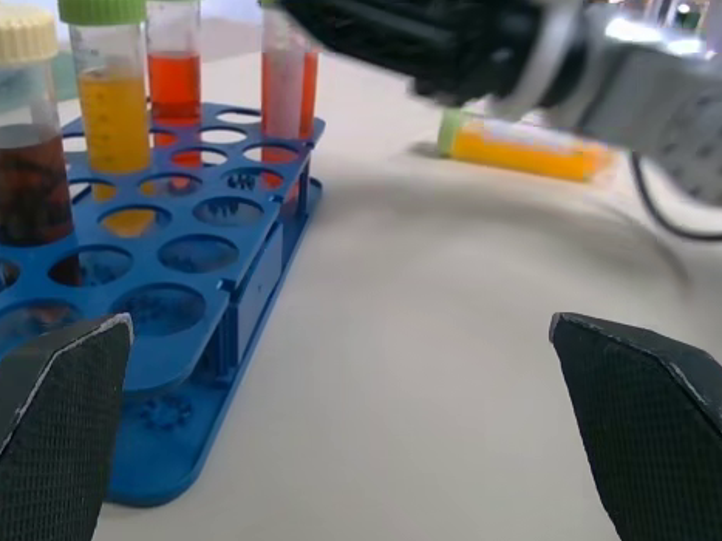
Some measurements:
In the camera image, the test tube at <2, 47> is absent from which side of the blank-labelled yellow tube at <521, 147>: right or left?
Right.
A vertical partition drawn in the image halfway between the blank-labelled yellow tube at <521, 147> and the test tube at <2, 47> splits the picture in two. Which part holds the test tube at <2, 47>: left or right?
Left.
